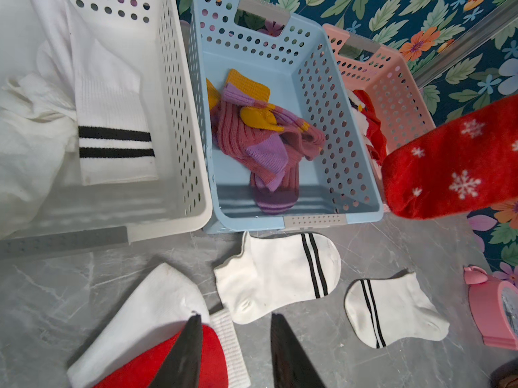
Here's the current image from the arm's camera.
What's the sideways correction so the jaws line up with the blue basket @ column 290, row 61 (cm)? right: 8.7
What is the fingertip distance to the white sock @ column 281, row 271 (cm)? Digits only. 19.7
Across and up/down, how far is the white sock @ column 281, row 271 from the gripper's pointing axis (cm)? right: 5.1, down: 11.6
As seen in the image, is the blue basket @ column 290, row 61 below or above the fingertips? above
